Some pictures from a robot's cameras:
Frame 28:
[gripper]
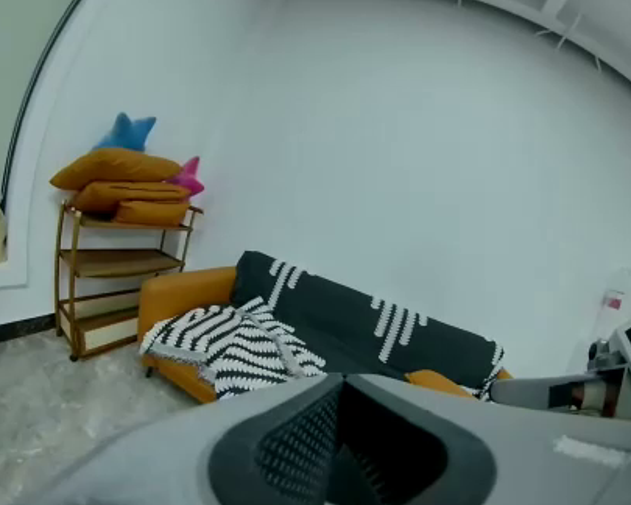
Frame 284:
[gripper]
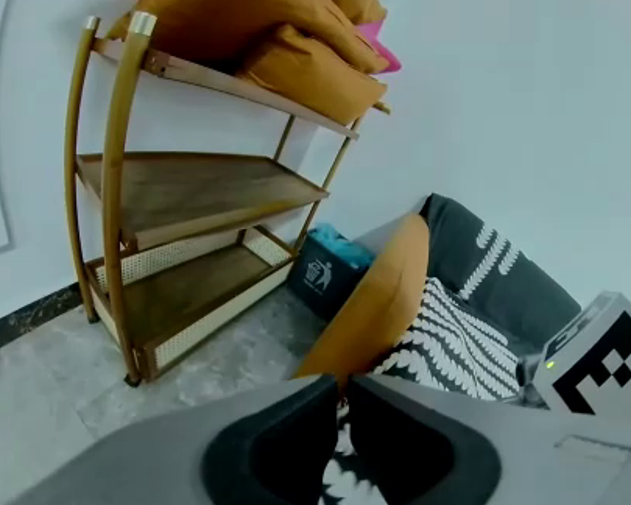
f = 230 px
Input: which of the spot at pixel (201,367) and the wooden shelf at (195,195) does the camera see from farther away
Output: the spot at pixel (201,367)
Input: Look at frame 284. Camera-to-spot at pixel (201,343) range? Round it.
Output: approximately 62 centimetres
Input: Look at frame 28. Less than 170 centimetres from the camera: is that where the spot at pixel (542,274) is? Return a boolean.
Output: true
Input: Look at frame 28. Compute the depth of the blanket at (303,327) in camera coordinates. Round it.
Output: approximately 116 centimetres
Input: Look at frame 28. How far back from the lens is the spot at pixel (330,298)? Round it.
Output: approximately 120 centimetres
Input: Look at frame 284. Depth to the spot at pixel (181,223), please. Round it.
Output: approximately 33 centimetres
